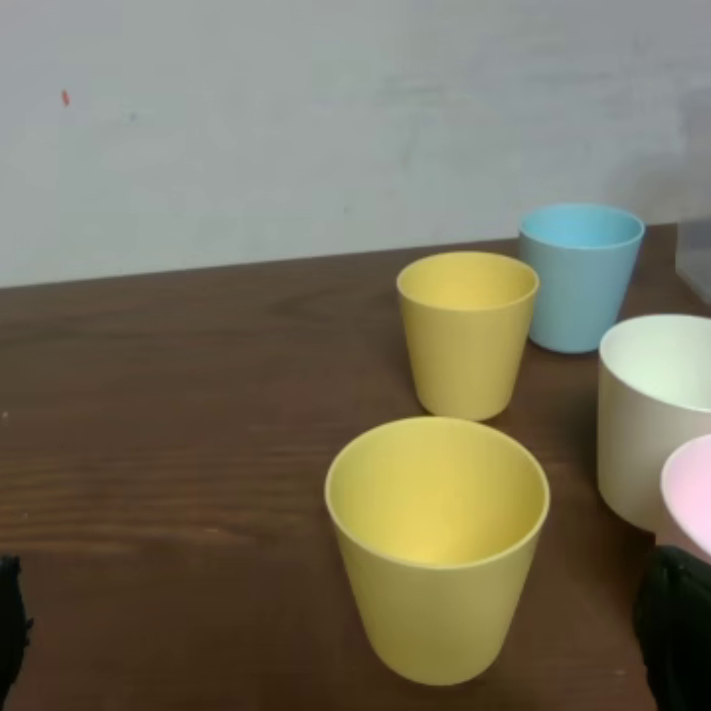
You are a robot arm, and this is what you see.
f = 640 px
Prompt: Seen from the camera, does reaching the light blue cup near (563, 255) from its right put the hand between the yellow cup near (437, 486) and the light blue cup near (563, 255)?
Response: no

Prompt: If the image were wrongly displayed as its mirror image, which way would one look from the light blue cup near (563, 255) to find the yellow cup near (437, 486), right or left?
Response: right

